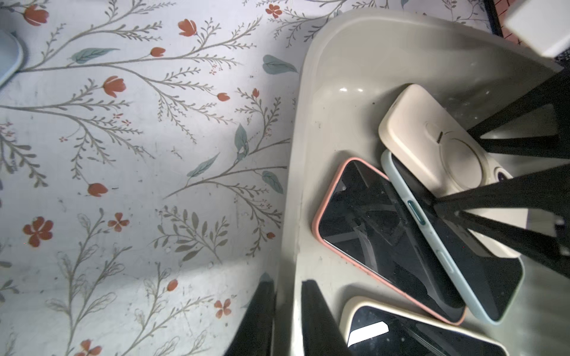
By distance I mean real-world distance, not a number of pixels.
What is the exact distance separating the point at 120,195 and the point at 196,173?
0.053m

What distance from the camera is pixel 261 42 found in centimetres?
18.3

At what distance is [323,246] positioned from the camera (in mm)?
155

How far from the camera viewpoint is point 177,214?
0.486 feet

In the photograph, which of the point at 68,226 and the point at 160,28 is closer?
the point at 68,226

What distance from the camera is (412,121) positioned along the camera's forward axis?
0.160m

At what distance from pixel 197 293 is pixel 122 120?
0.132 m

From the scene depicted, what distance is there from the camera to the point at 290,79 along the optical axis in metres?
0.182

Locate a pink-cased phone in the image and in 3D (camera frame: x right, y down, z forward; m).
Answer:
(370, 227), at (0.067, 0.037, 0.157)

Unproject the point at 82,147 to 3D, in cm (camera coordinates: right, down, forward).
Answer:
(-14.5, -2.0, 14.3)

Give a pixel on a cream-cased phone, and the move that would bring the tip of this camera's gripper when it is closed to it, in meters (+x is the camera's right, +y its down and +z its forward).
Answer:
(416, 132), offset (0.105, -0.084, 0.063)

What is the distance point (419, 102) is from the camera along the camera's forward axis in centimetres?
16.6

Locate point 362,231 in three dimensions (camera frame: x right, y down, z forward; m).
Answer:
(0.061, 0.039, 0.156)

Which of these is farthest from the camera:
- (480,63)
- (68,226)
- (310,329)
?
(480,63)

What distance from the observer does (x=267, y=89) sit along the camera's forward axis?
177 mm

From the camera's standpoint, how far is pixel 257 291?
0.278ft

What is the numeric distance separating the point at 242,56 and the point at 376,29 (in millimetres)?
109

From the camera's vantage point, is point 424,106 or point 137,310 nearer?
point 137,310

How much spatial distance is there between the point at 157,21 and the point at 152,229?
16.0cm
